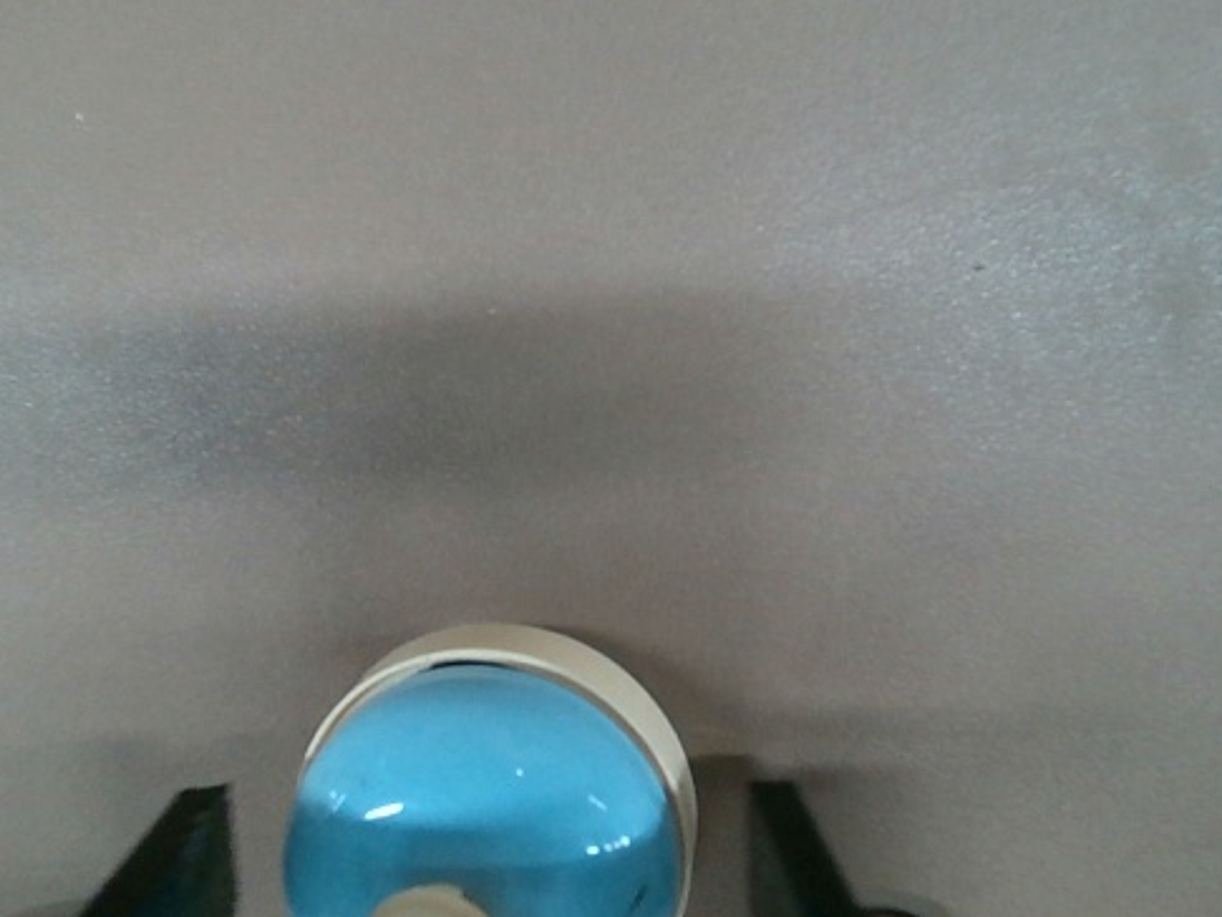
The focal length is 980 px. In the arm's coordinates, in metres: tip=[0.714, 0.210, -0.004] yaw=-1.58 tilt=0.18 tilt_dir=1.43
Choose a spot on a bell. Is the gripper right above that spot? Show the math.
Bell: at (490, 855)
Spot straight below the gripper: (488, 809)
Gap right in the image ≈ 0.009 m
Gap up in the image ≈ 0.010 m (measured in the arm's xy plane; from this camera angle, the point appears below the landing spot)
Image right, in the arm's axes = (cos(yaw), sin(yaw)) = (cos(-1.58), sin(-1.58)) = (-0.009, -1.000)
Image up, in the arm's axes = (-sin(yaw), cos(yaw)) = (1.000, -0.009)
Move = gap right × image right + gap up × image up = 0.009 × (-0.009, -1.000) + 0.010 × (1.000, -0.009) = (0.010, -0.009) m
New position = tip + move = (0.714, 0.210) + (0.010, -0.009) = (0.724, 0.201) m
Length of the move = √(0.010² + (-0.009)²) = 0.013 m
Lined up (within 0.02 m)? 0.013 < 0.02, so yes
